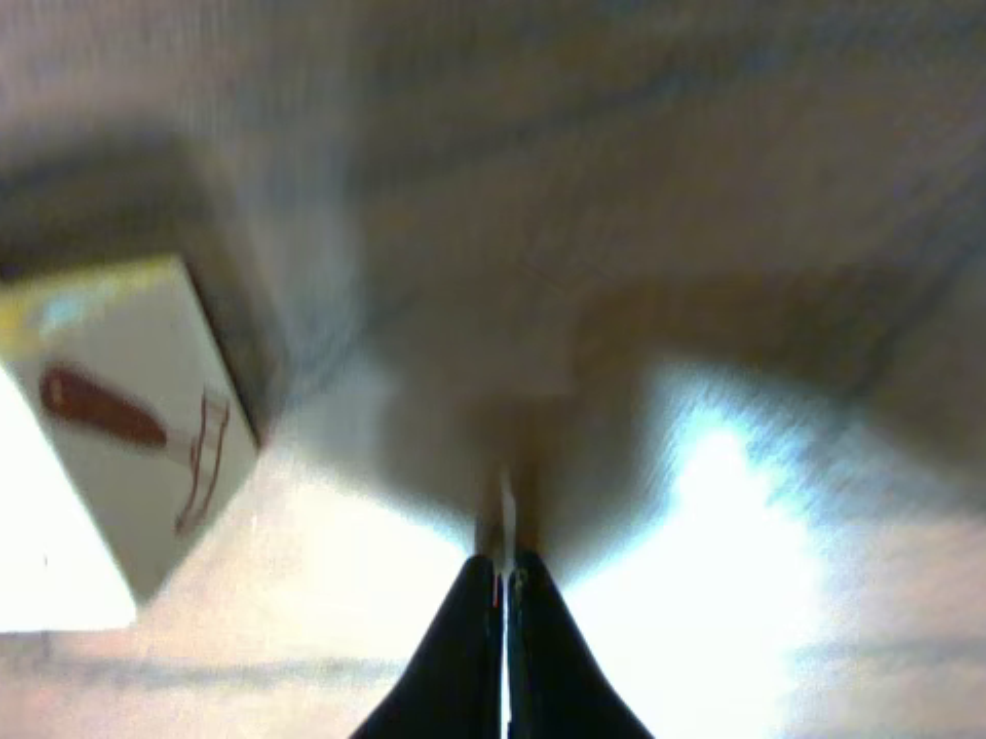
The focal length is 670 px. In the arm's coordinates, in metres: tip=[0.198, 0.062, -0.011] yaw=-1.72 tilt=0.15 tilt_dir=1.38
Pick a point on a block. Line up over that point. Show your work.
Block: at (50, 448)
Where the gripper would land: (496, 589)
Offset right in the image ≈ -0.038 m
Offset up in the image ≈ 0.038 m
Image right, in the arm's axes = (cos(yaw), sin(yaw)) = (cos(-1.72), sin(-1.72)) = (-0.149, -0.989)
Image up, in the arm's axes = (-sin(yaw), cos(yaw)) = (0.989, -0.149)
Move = offset right × image right + offset up × image up = -0.038 × (-0.149, -0.989) + 0.038 × (0.989, -0.149) = (0.043, 0.032) m
Goal = tip + move = (0.198, 0.062) + (0.043, 0.032) = (0.241, 0.094) m
Distance to move = √(0.043² + 0.032²) = 0.054 m
Lined up already (within 0.02 m)? 0.054 ≥ 0.02, so no
